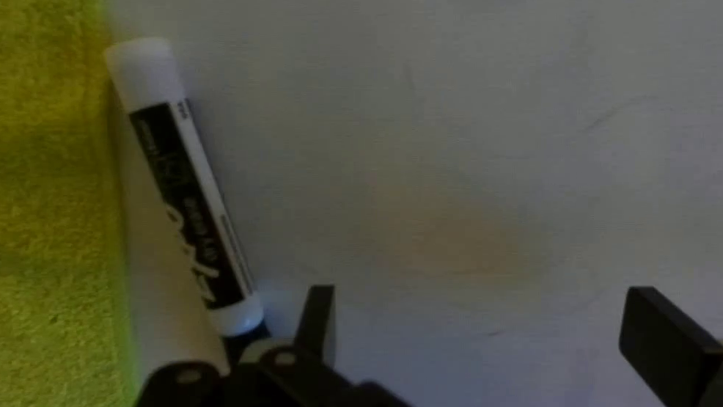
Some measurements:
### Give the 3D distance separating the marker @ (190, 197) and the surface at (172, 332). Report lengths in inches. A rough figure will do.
2

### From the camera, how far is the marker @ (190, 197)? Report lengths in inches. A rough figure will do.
7

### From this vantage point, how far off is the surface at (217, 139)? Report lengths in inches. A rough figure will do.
7

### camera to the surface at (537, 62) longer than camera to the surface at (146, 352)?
no

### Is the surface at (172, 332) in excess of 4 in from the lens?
yes

